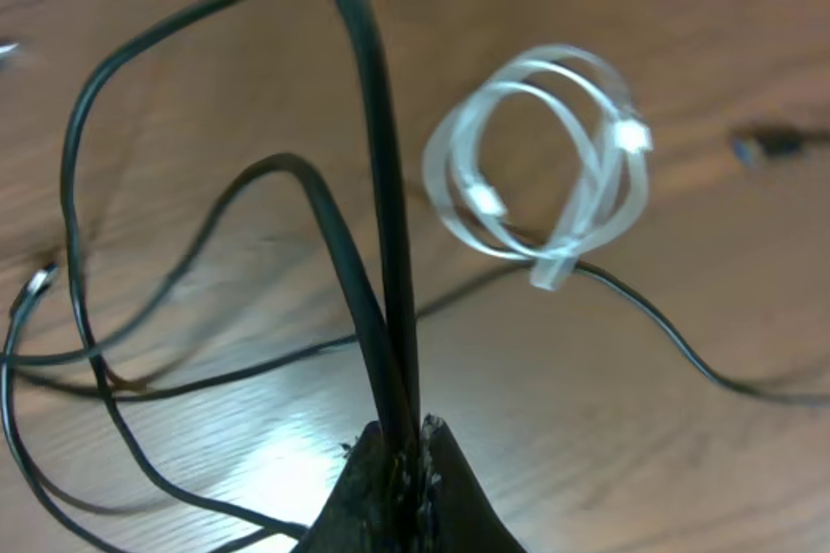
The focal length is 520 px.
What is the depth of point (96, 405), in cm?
28.1
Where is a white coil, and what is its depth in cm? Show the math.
Location: (598, 217)
Opposite edges: (460, 239), (627, 93)
Span in the image = sqrt((627 - 460)**2 + (239 - 93)**2) = 222 px
Actual span ~ 12.1 cm
Depth = focal length * actual span / span in the image = 520 * 12.1 / 222 = 28.3 cm
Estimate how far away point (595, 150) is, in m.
0.285
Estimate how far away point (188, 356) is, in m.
0.282
